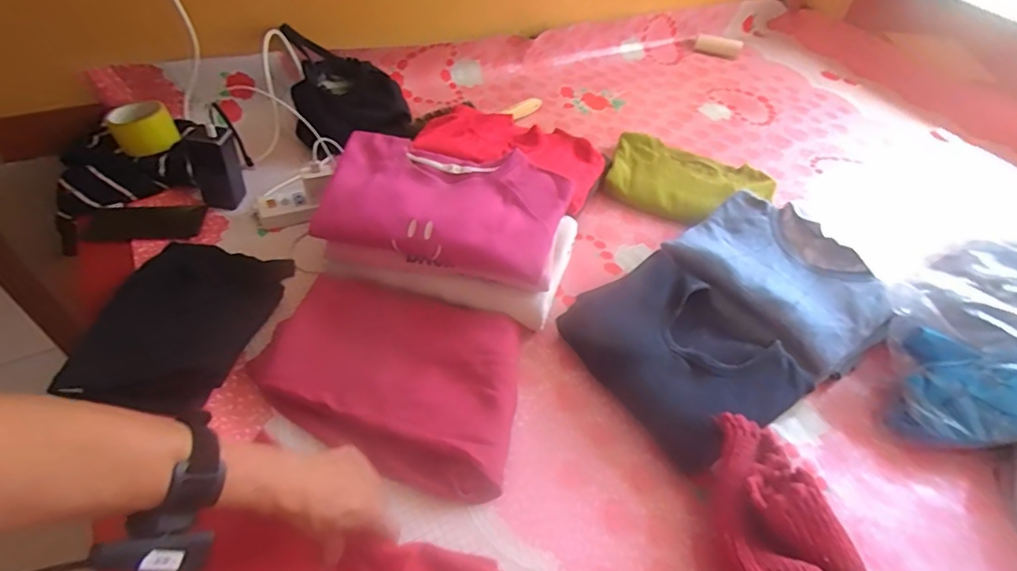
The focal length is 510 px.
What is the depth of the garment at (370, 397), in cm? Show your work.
Opposite edges: (248, 362), (512, 426)
True size ≈ 35.2 cm
Apparent size = √((512 − 248)² + (426 − 362)²) = 272 px
Depth = focal length × true size ÷ apparent size = 510 × 35.2 ÷ 272 = 66.0 cm
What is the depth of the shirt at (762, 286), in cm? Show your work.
Opposite edges: (695, 225), (871, 346)
True size ≈ 32.6 cm
Apparent size = √((871 − 695)² + (346 − 225)²) = 214 px
Depth = focal length × true size ÷ apparent size = 510 × 32.6 ÷ 214 = 77.7 cm
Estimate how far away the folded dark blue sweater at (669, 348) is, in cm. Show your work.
Opposite edges: (625, 276), (764, 426)
True size ≈ 28.7 cm
Apparent size = √((764 − 625)² + (426 − 276)²) = 205 px
Depth = focal length × true size ÷ apparent size = 510 × 28.7 ÷ 205 = 71.4 cm
